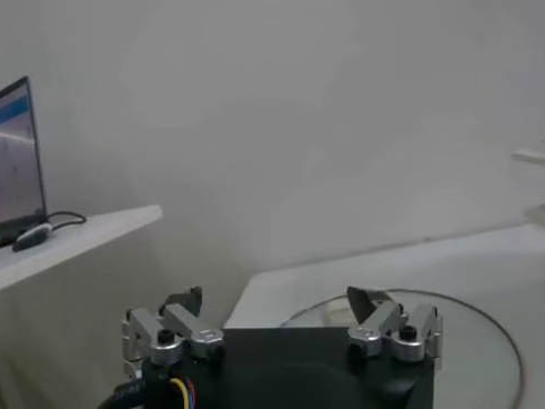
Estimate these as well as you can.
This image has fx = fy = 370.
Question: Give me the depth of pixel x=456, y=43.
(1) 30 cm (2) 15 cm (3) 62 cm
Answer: 3

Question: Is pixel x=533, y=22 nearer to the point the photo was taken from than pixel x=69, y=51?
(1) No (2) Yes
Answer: 2

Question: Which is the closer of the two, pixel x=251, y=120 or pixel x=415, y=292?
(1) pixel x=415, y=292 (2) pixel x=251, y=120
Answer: 1

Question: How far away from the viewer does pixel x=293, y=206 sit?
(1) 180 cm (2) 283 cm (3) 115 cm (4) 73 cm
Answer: 4

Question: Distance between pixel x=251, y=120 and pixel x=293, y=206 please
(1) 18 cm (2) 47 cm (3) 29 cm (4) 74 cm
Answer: 1

